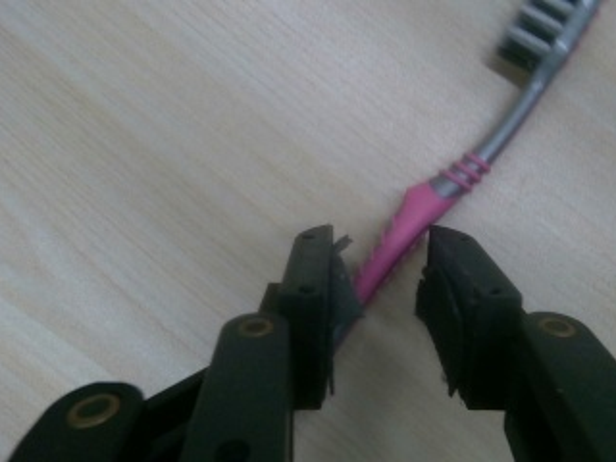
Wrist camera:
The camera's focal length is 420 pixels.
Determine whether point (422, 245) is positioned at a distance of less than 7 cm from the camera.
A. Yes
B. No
B.
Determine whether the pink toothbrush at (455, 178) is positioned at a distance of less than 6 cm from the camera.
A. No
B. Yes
A.
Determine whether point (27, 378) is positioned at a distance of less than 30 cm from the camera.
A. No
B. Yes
B.
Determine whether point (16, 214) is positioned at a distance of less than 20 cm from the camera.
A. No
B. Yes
B.
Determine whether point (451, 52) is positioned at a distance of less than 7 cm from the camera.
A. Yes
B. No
B.
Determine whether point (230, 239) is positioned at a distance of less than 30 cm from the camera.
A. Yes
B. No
A.
